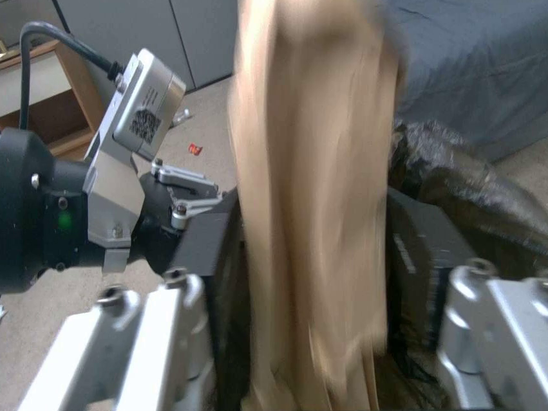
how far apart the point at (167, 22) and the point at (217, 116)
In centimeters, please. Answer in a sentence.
A string stretched from the point at (167, 22) to the point at (217, 116) would measure 54 centimeters.
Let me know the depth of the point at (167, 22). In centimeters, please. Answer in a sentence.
Looking through the camera, the point at (167, 22) is about 176 centimeters away.
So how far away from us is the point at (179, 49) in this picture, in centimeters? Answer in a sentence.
The depth at the point at (179, 49) is 183 centimeters.
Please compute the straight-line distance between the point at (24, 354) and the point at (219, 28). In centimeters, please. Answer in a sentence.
The point at (24, 354) and the point at (219, 28) sit about 147 centimeters from each other.
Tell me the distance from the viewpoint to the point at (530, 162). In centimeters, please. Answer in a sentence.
The point at (530, 162) lies at roughly 81 centimeters from the camera.
